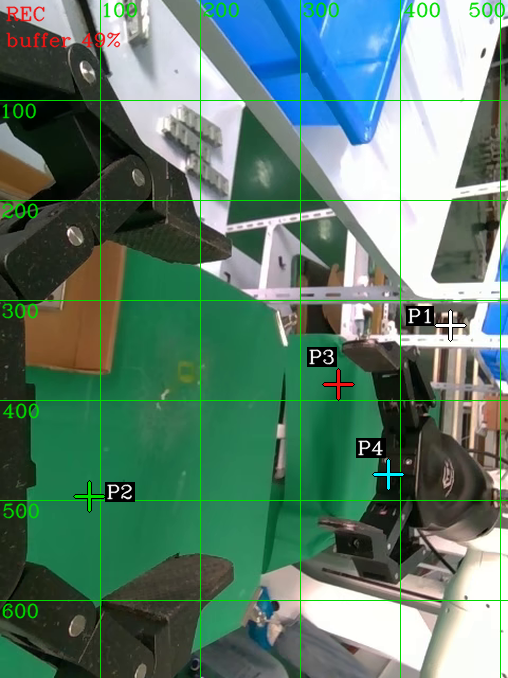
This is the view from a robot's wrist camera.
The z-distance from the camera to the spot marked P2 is 549 mm.
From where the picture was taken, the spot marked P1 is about 2725 mm away.
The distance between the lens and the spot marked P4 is 316 mm.
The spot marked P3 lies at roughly 1467 mm from the camera.
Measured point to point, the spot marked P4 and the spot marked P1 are 2636 mm apart.
